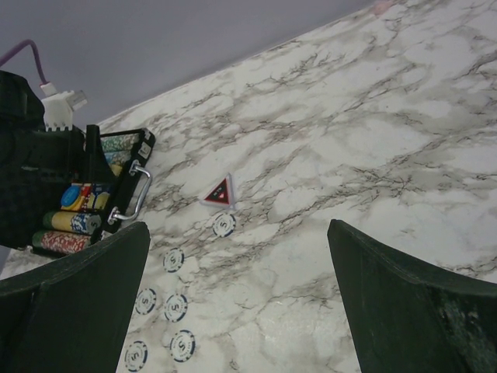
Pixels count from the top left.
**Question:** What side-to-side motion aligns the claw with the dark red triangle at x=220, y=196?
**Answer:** left 1.7 in

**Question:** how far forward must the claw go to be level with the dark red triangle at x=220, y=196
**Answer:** 9.2 in

